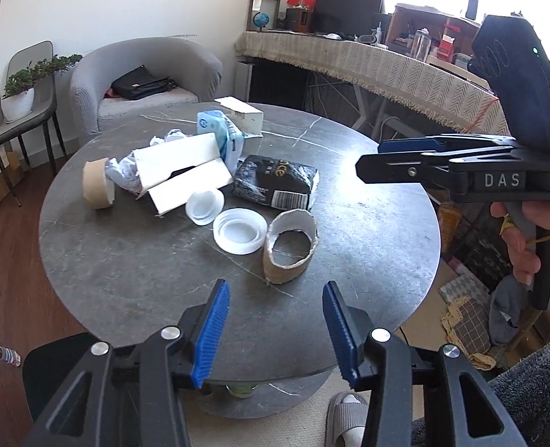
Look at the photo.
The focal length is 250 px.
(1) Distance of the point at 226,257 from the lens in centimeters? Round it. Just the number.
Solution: 18
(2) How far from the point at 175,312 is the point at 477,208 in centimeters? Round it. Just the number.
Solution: 135
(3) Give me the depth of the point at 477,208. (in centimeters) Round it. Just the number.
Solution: 94
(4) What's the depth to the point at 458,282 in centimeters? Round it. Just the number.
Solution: 82
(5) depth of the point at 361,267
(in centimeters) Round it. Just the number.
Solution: 18
